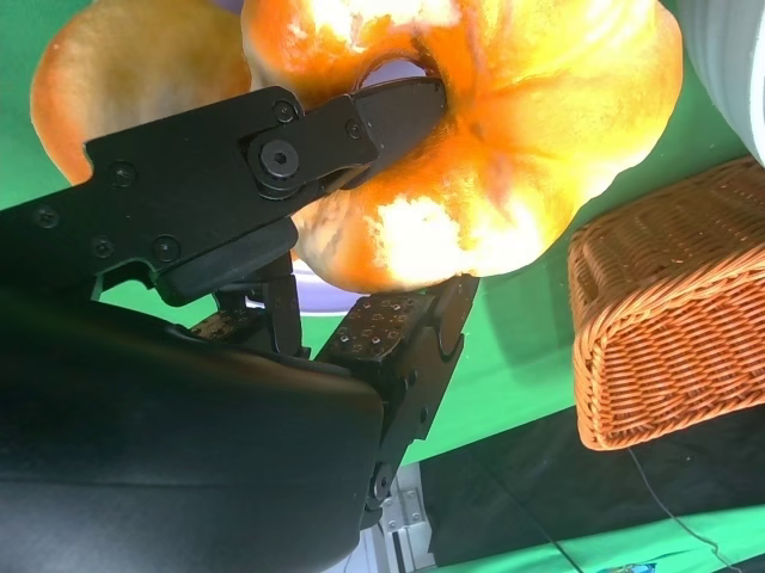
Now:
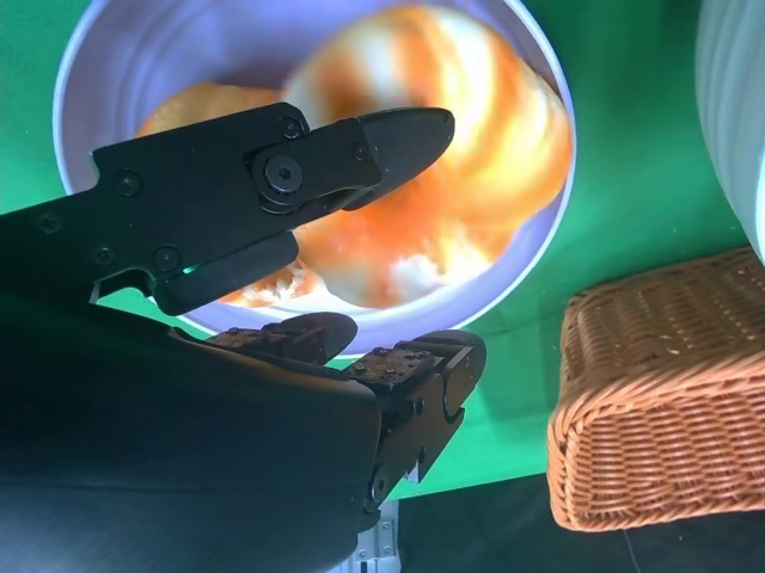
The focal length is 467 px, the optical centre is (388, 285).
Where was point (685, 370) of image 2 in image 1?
[692, 273]
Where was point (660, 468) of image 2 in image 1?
[670, 382]
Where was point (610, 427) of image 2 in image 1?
[620, 353]
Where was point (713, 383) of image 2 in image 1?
[717, 282]
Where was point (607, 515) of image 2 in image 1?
[629, 431]
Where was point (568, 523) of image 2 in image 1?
[595, 444]
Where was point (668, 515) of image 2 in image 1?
[683, 422]
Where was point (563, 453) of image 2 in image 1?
[589, 370]
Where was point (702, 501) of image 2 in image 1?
[711, 405]
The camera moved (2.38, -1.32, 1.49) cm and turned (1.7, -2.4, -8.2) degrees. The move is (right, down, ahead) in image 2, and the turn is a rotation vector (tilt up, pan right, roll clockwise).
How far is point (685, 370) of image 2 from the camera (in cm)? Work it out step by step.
Match in image 1: (692, 273)
Lens distortion: small
With the camera's turn undone = (692, 273) rotated by (-1.7, 2.4, 8.2) degrees = (718, 333)
Parallax in y = 333 − 370 = -37 px
Pixels from centre = 333 − 285 = 48 px
Depth = (focal length × move down − pixels from centre × move ahead) / parallax = (467 × (-1.32) − 48 × 1.49) / (-37) = (-616.44 − 71.52) / (-37) = -687.96 / (-37) = 18.6 cm
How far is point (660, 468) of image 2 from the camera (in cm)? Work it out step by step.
Match in image 1: (670, 382)
Lens distortion: small
With the camera's turn undone = (670, 382) rotated by (-1.7, 2.4, 8.2) degrees = (681, 441)
Parallax in y = 441 − 468 = -27 px
Pixels from centre = 441 − 285 = 156 px
Depth = (focal length × move down − pixels from centre × move ahead) / parallax = (467 × (-1.32) − 156 × 1.49) / (-27) = (-616.44 − 232.44) / (-27) = -848.88 / (-27) = 31.4 cm
